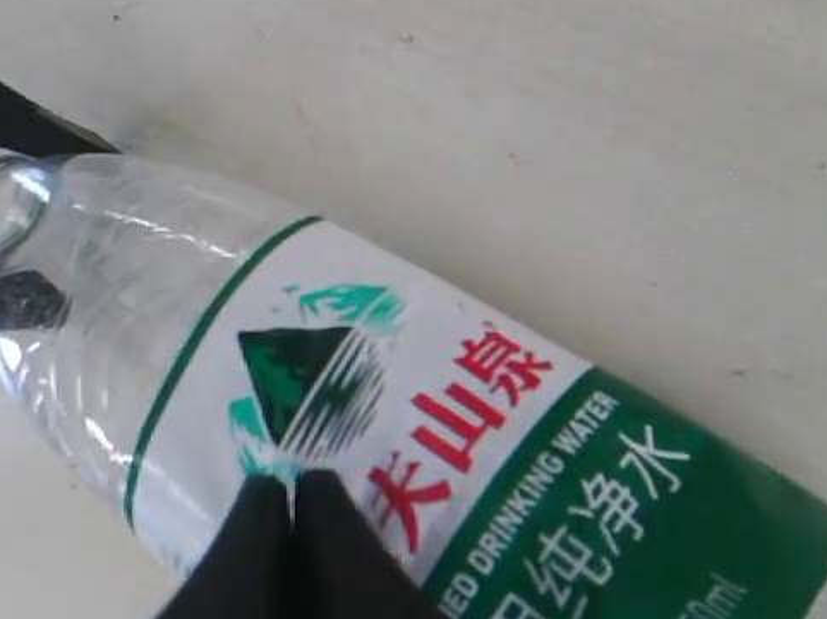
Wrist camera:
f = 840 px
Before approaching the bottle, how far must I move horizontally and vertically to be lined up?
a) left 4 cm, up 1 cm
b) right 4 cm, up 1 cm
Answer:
b
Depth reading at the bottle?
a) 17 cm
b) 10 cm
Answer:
b
